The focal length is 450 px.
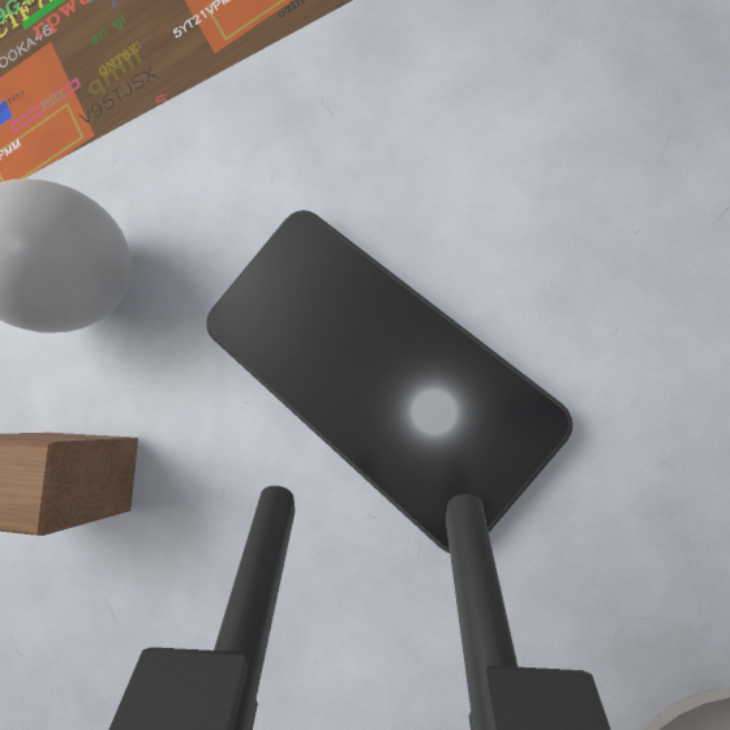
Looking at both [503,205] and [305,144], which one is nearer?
[503,205]

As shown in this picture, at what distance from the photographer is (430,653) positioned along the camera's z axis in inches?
7.20

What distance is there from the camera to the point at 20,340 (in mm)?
239

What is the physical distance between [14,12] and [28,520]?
30.4 cm

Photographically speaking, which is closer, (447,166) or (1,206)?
(1,206)

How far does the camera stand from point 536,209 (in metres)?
0.198

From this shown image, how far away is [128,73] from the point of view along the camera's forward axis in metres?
0.250

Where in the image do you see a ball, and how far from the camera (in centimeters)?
(58, 257), 17.6 centimeters

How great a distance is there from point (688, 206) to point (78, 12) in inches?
13.49

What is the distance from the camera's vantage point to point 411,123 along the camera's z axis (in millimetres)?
213

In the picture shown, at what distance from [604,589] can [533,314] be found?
0.113 m

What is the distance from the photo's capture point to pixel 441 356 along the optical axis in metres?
0.189

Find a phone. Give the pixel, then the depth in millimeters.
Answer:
(386, 377), 192 millimeters

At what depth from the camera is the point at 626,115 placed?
196 mm

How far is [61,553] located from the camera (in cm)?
21.9

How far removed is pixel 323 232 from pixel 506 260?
0.083 metres

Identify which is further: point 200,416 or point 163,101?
point 163,101

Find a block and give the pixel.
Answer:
[63,480]

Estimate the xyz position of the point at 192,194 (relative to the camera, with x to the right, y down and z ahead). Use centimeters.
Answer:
(-8.9, -8.8, 23.1)

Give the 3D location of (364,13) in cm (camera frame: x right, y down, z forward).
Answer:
(0.0, -17.8, 22.5)
